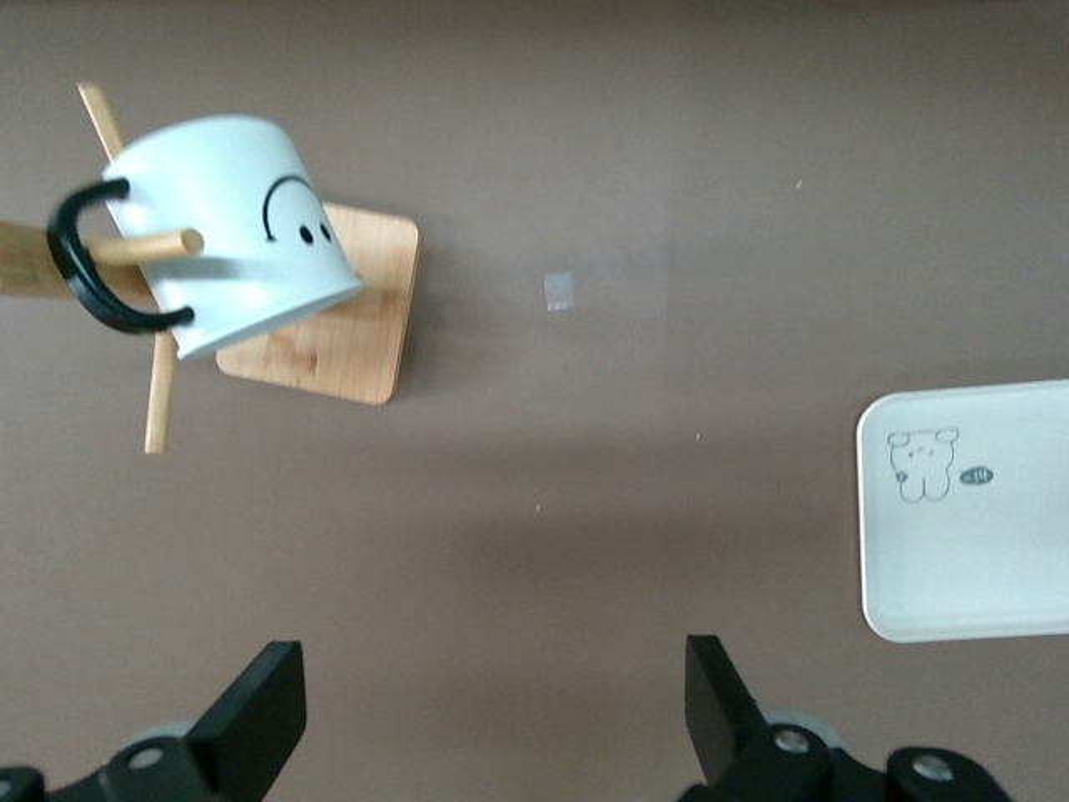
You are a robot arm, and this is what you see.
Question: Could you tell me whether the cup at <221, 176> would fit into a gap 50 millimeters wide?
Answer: No

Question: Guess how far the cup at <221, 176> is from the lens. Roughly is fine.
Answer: 28 centimeters

